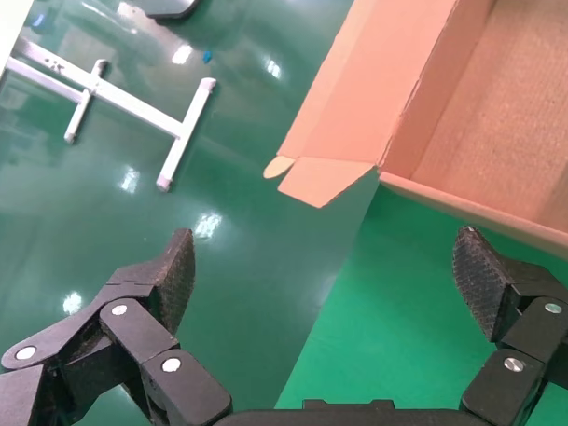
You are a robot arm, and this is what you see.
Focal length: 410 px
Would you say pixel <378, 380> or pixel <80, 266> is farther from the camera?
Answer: pixel <80, 266>
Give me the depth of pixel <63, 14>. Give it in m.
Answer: 2.89 metres
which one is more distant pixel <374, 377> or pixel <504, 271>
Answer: pixel <374, 377>
